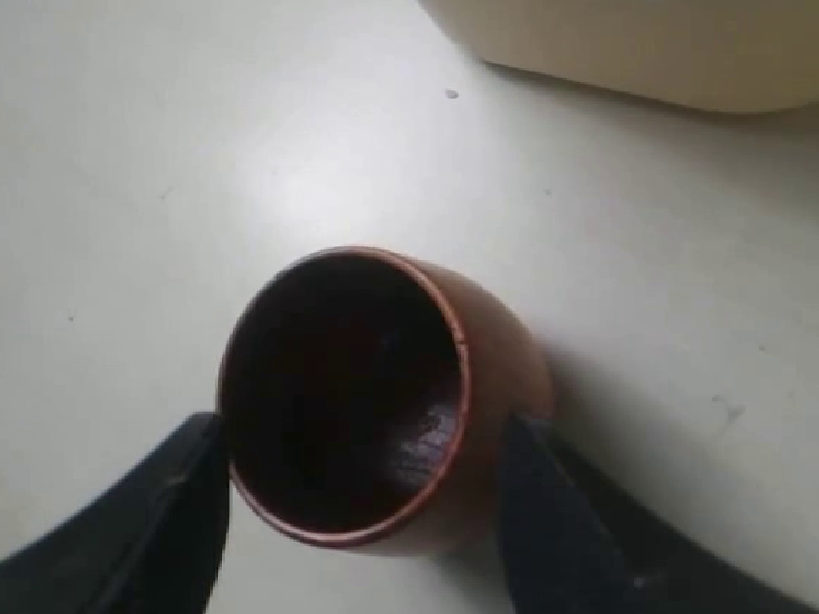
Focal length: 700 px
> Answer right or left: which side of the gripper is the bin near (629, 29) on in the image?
right
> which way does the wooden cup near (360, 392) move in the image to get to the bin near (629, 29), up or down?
up
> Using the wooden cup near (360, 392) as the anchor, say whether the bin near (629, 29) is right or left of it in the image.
right
